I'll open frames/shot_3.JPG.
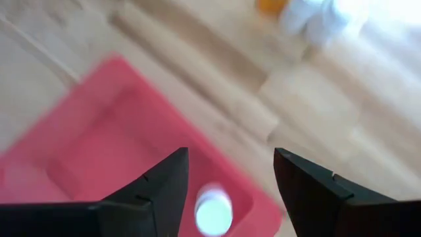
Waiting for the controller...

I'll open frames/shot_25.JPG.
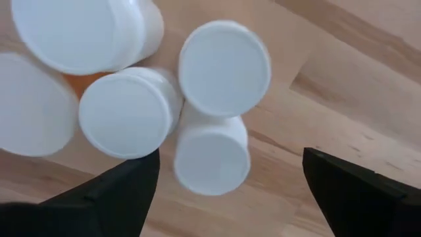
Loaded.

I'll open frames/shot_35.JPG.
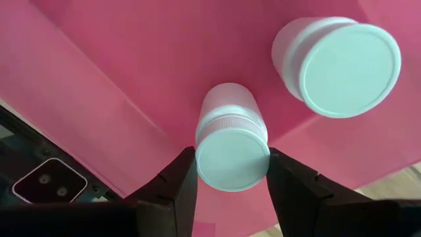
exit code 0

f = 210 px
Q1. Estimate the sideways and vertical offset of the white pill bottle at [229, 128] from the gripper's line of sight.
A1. Left 0.3cm, up 1.8cm.

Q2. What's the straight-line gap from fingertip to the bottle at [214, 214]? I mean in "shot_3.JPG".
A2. 12.4cm.

